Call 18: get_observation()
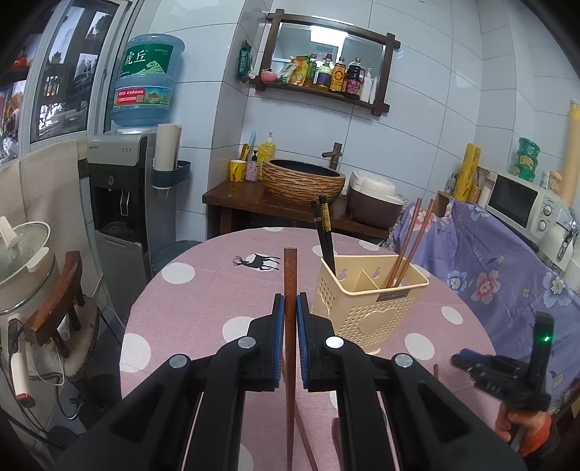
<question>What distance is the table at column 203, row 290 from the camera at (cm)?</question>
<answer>38.4</answer>
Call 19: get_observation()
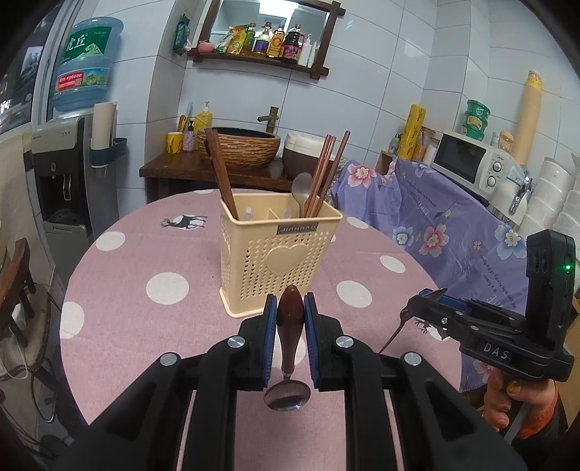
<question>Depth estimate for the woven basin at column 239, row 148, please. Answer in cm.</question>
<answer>78.6</answer>
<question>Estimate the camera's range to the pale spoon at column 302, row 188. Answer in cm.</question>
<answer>28.5</answer>
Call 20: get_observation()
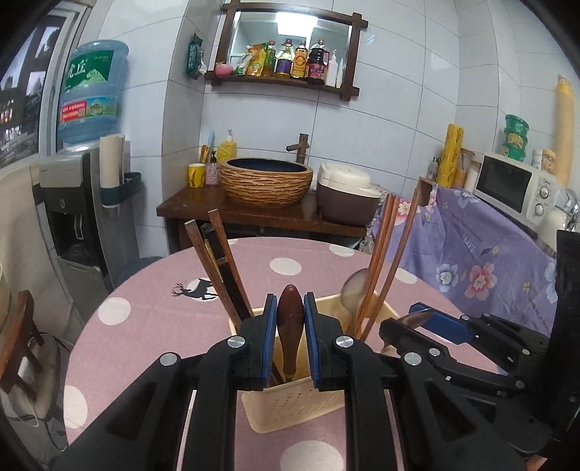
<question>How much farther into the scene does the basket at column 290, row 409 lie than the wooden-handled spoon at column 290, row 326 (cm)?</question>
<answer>4.6</answer>
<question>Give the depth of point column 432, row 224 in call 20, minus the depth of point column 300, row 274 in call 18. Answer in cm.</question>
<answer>30.6</answer>
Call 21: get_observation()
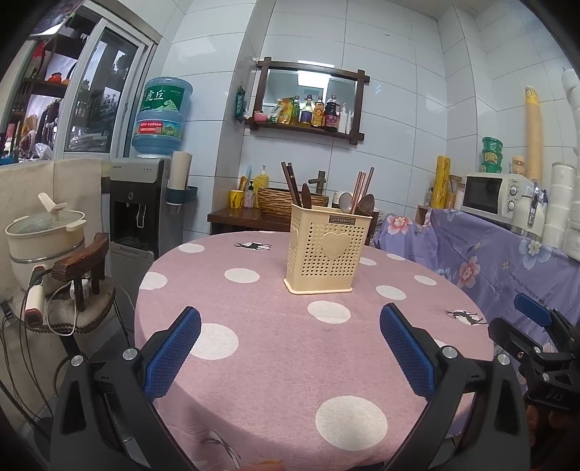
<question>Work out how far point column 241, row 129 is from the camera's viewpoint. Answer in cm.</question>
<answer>126.8</answer>
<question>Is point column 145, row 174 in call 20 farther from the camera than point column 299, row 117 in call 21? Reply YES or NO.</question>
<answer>NO</answer>
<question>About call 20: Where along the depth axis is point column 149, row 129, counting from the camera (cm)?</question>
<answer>62.8</answer>
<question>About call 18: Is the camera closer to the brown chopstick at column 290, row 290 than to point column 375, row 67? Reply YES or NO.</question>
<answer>YES</answer>
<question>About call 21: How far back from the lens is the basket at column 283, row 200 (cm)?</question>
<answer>103.0</answer>
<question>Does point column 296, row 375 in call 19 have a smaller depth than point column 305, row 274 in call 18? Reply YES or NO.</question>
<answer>YES</answer>
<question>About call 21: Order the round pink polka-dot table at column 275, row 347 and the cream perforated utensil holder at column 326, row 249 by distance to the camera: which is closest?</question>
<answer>round pink polka-dot table</answer>
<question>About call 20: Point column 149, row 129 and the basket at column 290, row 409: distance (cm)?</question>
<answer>91.4</answer>
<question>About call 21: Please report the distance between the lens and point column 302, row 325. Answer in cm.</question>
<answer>30.6</answer>
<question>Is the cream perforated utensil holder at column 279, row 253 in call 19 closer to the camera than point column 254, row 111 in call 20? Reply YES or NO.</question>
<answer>YES</answer>
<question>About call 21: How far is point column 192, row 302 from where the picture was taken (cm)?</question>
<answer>31.5</answer>
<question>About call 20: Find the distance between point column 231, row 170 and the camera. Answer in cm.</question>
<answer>73.7</answer>
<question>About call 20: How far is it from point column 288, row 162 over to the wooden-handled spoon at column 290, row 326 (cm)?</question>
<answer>98.6</answer>
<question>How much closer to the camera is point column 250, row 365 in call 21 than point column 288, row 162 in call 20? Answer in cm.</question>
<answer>78.4</answer>
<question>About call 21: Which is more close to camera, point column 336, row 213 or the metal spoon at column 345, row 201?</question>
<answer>point column 336, row 213</answer>
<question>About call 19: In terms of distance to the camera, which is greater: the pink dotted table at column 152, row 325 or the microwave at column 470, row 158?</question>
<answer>microwave</answer>
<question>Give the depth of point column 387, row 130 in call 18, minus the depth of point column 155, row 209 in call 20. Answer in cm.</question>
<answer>29.5</answer>
